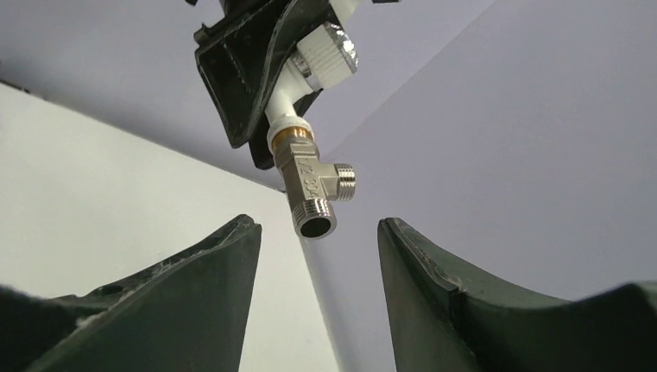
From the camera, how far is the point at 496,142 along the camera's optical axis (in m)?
0.750

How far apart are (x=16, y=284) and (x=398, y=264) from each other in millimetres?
563

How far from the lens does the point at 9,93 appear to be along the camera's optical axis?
0.634 meters

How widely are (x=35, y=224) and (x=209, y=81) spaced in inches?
18.36

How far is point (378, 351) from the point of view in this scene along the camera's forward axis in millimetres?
810

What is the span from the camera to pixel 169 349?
6.5 cm

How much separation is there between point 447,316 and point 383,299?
80.5 centimetres

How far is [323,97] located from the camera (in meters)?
0.911

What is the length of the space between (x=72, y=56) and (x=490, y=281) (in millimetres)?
820

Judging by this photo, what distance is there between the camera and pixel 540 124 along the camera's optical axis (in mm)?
701

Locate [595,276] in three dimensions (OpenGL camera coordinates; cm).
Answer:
(41.9, -14.2, -58.6)

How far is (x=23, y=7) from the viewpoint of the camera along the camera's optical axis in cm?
59.2

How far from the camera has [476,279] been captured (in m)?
0.086

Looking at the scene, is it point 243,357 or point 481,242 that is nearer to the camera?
point 243,357

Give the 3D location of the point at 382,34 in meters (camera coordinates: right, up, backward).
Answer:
(0.121, 0.338, -0.821)

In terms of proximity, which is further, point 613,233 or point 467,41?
point 467,41

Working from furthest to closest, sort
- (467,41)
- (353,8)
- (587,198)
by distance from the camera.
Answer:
(467,41) → (587,198) → (353,8)

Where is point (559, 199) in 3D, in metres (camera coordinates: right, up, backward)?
(0.402, -0.024, -0.647)

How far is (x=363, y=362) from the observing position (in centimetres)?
82.7

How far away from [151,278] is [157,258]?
2.083 feet

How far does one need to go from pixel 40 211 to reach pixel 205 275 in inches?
24.17

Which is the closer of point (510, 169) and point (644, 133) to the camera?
point (644, 133)

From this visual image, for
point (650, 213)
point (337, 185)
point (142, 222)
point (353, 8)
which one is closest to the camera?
point (337, 185)
